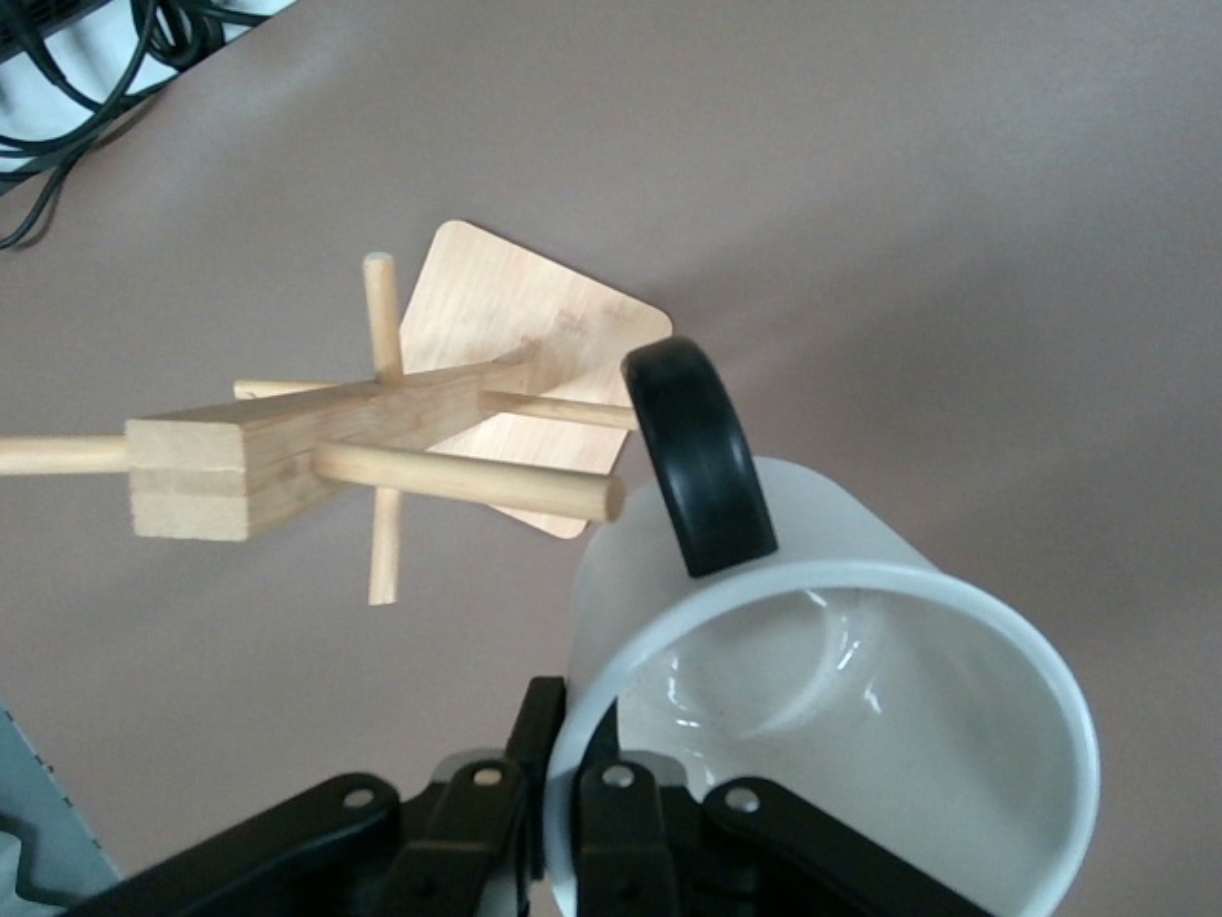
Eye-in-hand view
The black handle is at a depth of 5 inches.
The 3D distance between the black handle located at (697, 459) and the rack located at (249, 469) comes to 4 inches.
